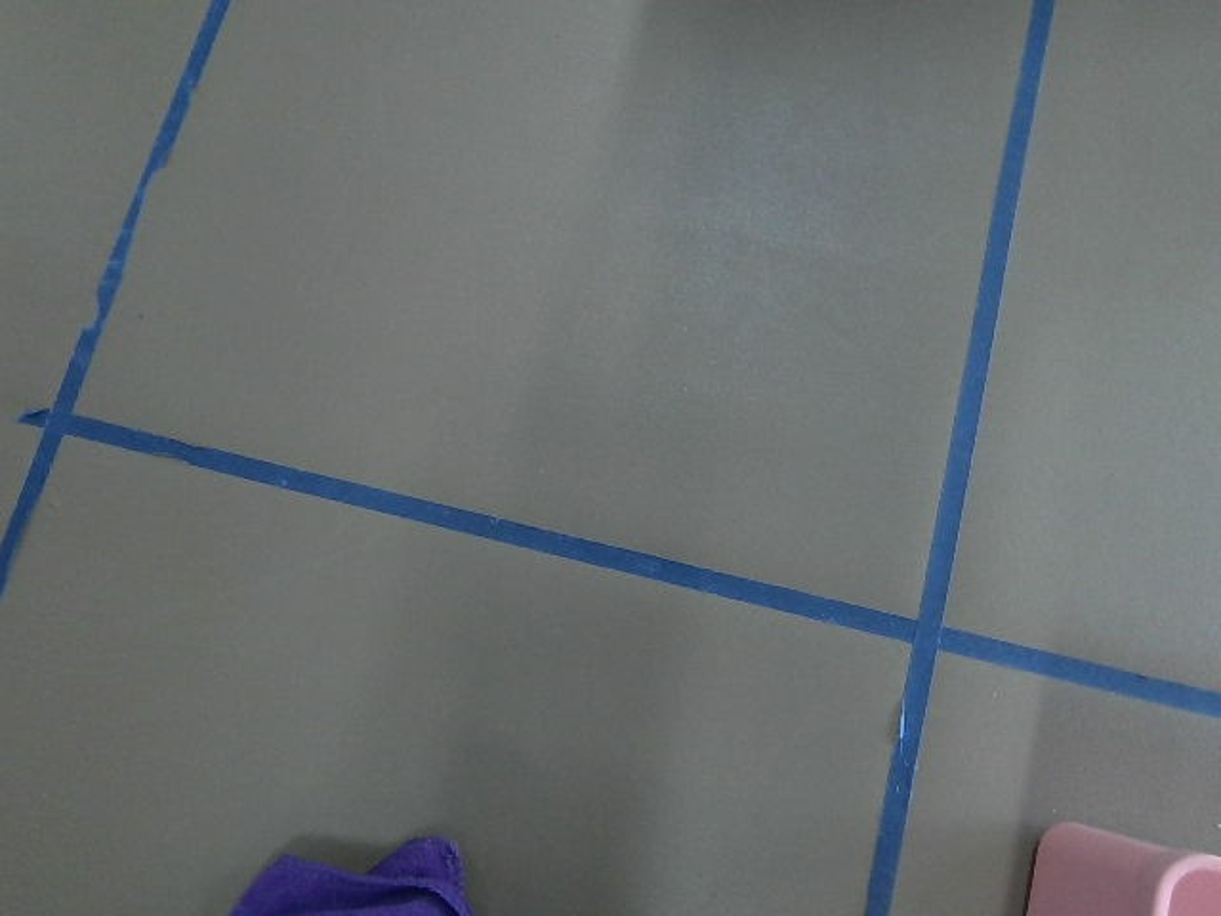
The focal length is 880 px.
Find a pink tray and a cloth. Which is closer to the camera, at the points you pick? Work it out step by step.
Pink tray: pixel (1092, 873), depth ≈ 30.1 cm
Cloth: pixel (416, 878), depth ≈ 34.8 cm
Comparison: 30.1 < 34.8
Closer: pink tray
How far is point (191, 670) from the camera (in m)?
0.378
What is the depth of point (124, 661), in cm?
38.0
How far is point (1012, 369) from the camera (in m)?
0.391
